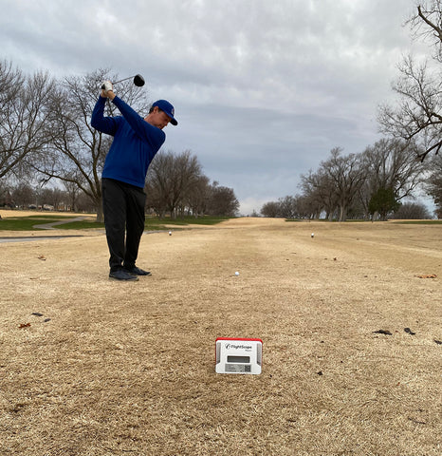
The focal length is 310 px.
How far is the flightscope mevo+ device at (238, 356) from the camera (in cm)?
170.9
